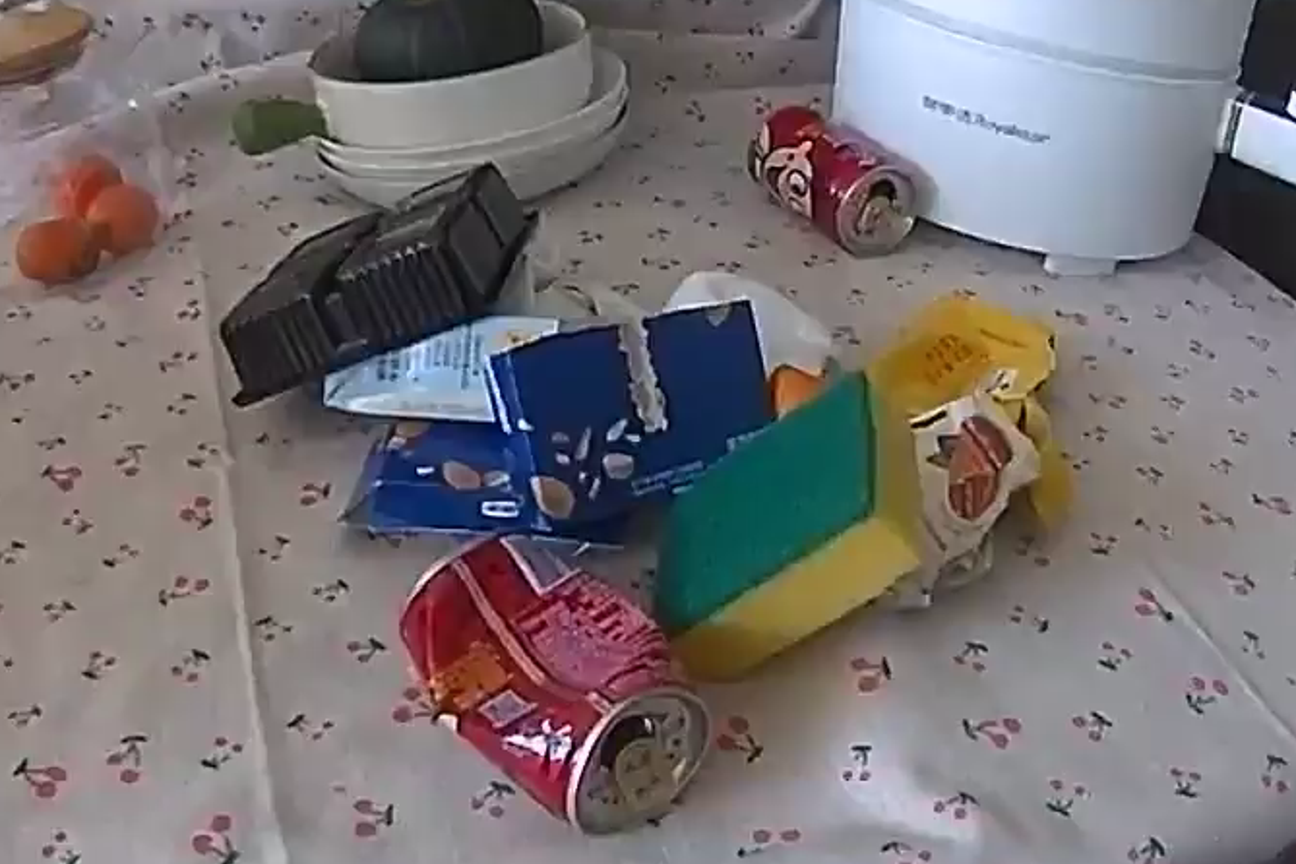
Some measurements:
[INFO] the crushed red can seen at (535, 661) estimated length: 0.093 m
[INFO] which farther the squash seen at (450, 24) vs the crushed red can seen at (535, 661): the squash
